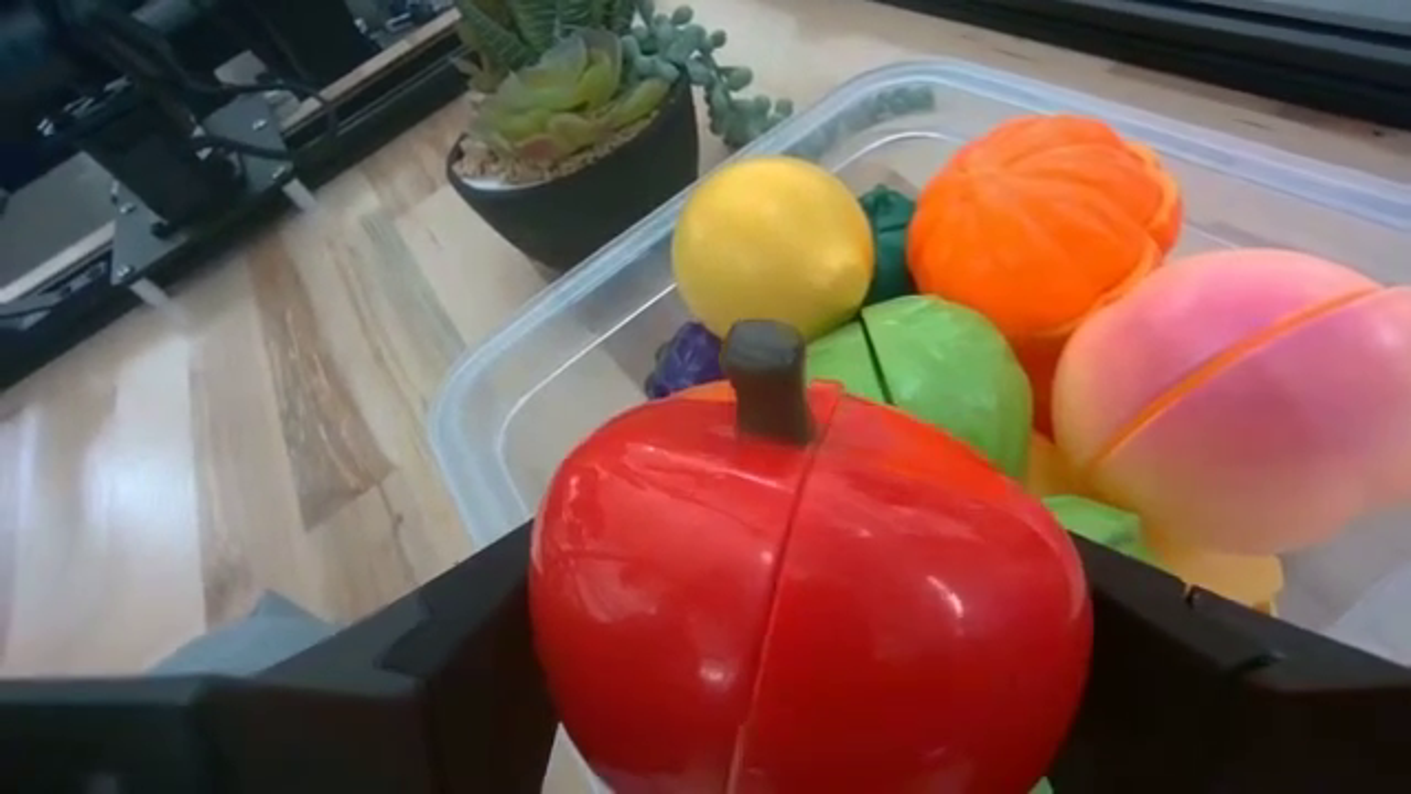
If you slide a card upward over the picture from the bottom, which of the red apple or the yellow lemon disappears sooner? the red apple
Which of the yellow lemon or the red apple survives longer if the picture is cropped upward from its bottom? the yellow lemon
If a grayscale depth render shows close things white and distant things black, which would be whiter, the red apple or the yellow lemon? the red apple
